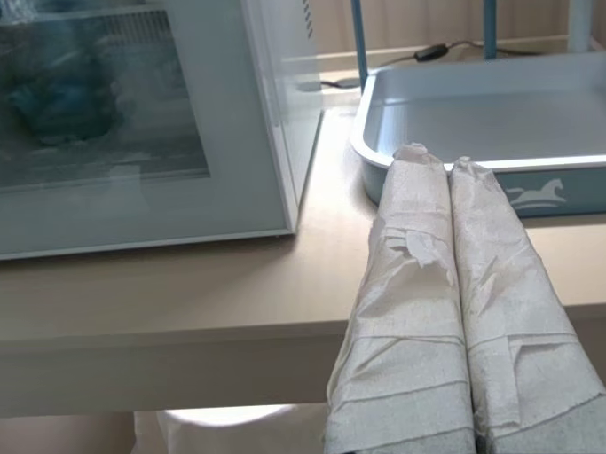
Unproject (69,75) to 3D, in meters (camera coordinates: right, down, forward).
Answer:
(-0.185, -0.123, 0.499)

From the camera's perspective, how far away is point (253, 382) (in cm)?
50.9

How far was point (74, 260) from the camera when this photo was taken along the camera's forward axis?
0.594 meters

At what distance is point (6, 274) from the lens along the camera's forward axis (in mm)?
596

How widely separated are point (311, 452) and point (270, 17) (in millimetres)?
510

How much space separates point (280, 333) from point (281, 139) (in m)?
0.172

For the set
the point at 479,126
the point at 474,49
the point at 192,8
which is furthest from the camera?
the point at 474,49

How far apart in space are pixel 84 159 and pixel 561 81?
2.060ft

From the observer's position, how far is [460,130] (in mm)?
728

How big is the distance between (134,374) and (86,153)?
0.640 ft

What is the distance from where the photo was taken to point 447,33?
0.990 meters

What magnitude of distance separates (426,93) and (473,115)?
0.095 metres

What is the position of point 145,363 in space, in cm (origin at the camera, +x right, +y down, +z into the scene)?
(-12.8, 11.4, 51.2)

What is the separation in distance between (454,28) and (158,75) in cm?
66.6

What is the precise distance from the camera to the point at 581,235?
0.494 m

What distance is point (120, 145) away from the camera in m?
0.527

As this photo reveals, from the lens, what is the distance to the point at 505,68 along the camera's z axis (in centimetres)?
79.3

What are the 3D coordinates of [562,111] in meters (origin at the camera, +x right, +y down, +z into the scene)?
(0.347, -0.156, 0.728)

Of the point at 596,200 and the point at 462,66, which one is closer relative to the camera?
the point at 596,200

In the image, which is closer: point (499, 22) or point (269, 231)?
point (269, 231)

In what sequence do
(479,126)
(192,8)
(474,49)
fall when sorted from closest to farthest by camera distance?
(192,8) → (479,126) → (474,49)

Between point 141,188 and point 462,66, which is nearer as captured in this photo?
point 141,188

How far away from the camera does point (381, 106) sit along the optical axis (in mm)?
787
